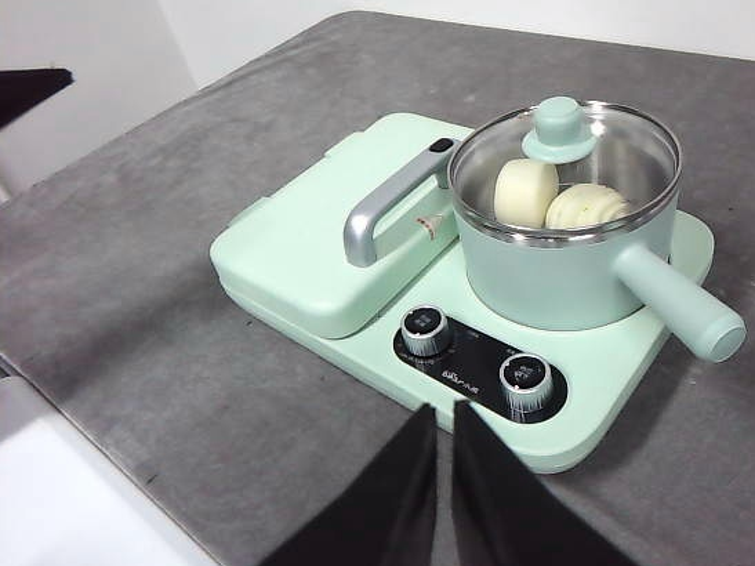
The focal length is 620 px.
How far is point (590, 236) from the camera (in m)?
0.377
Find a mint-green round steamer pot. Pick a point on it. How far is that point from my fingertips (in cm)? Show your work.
Where the fingertips would meet: at (446, 423), depth: about 12.3 cm
Mint-green round steamer pot: at (576, 279), depth: about 39.9 cm
Forward = object depth - fingertip depth = 39.9 - 12.3 = 27.6 cm
Right of the fingertips: about 8.5 cm
Down from the fingertips: about -2.6 cm
Straight-line distance = sqrt(forward^2 + right^2 + down^2) = sqrt(27.6^2 + 8.5^2 + (-2.6)^2) = 29.0 cm
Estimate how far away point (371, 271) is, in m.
0.465
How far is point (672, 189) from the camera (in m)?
0.392
